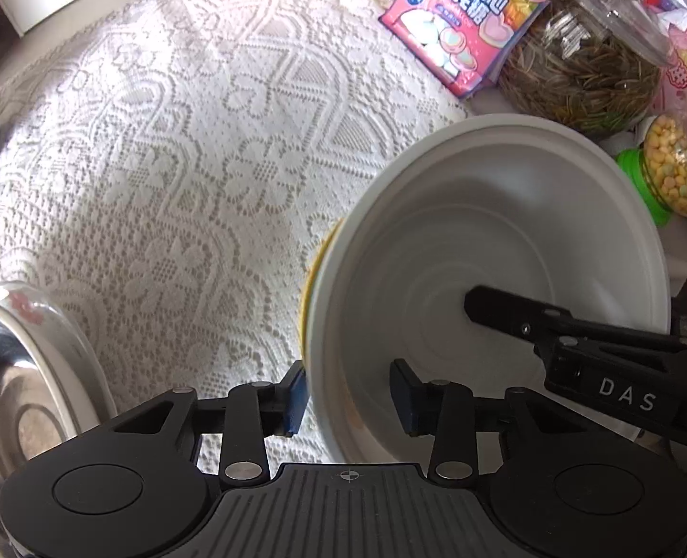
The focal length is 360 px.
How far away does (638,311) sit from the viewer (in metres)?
0.117

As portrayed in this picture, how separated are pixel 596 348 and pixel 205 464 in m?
0.213

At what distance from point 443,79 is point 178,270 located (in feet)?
0.855

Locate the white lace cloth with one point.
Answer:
(180, 180)

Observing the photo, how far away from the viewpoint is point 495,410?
84 millimetres

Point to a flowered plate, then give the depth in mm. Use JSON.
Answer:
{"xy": [56, 329], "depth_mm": 166}

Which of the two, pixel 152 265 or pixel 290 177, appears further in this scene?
pixel 290 177

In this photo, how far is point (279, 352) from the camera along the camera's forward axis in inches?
8.22

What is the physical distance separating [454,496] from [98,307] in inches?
9.35

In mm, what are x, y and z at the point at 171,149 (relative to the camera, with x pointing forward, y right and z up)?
(230, -127, 96)

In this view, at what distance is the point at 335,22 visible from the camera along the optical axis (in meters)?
0.271

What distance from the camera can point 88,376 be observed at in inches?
6.19

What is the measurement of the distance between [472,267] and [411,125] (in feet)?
0.492

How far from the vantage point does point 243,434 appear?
0.072m

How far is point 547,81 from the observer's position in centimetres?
20.9

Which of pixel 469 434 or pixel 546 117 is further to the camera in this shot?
pixel 546 117

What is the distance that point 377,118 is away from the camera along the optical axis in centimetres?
25.3

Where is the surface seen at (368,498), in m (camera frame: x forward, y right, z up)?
(0.054, 0.004, -0.038)

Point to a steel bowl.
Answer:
(7, 395)

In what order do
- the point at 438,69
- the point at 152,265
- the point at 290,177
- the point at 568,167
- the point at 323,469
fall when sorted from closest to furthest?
1. the point at 323,469
2. the point at 568,167
3. the point at 152,265
4. the point at 290,177
5. the point at 438,69
